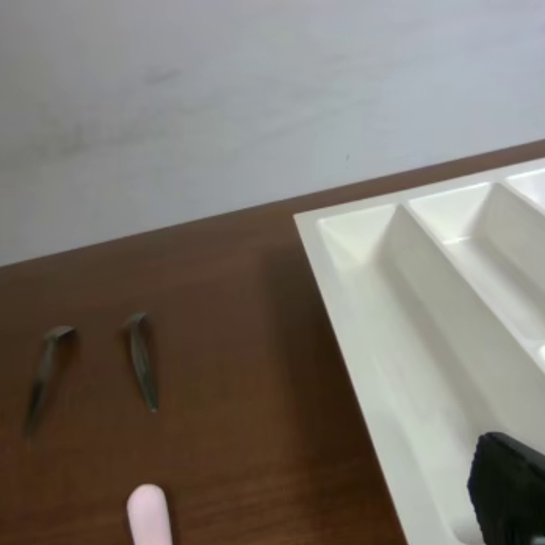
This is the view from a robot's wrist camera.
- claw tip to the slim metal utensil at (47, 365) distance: 38 centimeters
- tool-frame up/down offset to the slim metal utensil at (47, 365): down 18 centimeters
